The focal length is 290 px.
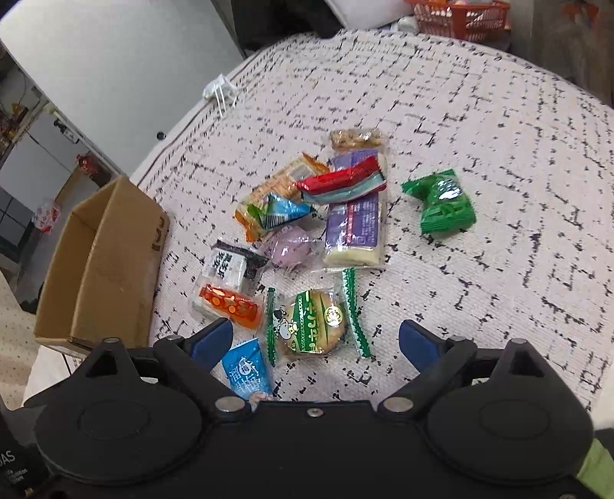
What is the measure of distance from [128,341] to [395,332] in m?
0.26

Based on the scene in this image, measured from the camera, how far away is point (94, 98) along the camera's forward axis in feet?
2.87

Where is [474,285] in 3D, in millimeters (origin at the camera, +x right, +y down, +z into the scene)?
(120, 24, 191)

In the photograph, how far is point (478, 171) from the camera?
9.01 inches

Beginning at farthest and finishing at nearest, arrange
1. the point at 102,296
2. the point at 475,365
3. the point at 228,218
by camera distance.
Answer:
the point at 228,218
the point at 102,296
the point at 475,365

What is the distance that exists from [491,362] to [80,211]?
0.49 metres

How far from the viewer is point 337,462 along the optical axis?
0.04 metres

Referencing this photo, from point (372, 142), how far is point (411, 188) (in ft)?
0.25

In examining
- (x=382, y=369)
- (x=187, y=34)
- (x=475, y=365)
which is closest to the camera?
(x=475, y=365)

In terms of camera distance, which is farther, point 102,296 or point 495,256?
point 102,296

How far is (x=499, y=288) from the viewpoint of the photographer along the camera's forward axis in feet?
0.60

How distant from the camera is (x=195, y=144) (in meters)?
0.42

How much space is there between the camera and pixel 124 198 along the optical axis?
0.915 ft

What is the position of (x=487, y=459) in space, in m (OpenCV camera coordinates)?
(0.031, 0.037, 0.034)

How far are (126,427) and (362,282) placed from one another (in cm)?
20.0

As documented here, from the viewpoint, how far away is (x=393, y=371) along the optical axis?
185 mm

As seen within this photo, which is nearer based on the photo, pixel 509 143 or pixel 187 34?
pixel 509 143

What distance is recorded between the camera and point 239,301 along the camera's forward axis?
21.5 centimetres

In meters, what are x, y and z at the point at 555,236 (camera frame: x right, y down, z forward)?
(0.207, -0.014, 0.181)

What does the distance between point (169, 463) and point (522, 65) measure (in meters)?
0.51

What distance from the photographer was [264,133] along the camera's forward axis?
0.36 m

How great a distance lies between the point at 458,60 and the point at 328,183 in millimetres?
312
